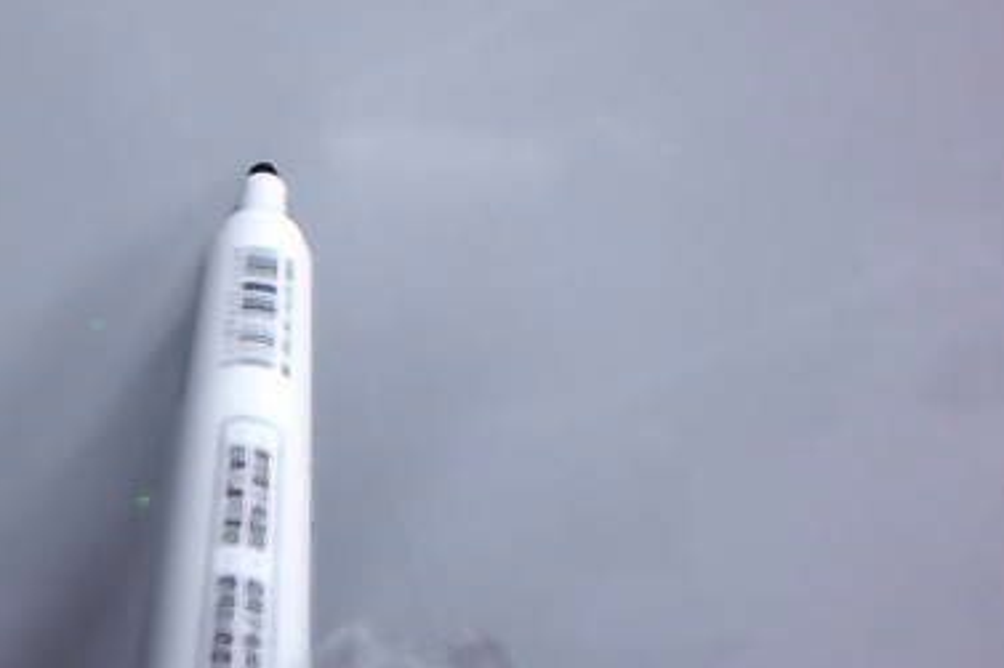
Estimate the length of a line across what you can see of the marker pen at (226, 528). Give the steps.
Physical size: about 1.4 cm
Edges: (169, 519), (309, 543)
Size in pixels = sqrt((309 - 169)^2 + (543 - 519)^2) = 142 px
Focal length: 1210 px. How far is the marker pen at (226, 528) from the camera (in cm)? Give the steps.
Distance from the camera = focal length * physical size / size in pixels = 1210 * 1.4 / 142 = 11.9 cm
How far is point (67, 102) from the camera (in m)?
0.17
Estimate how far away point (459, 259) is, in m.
0.17
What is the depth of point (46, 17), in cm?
16.9
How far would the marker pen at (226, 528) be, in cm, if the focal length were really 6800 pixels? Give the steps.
Distance from the camera = focal length * physical size / size in pixels = 6800 * 1.4 / 142 = 67.0 cm
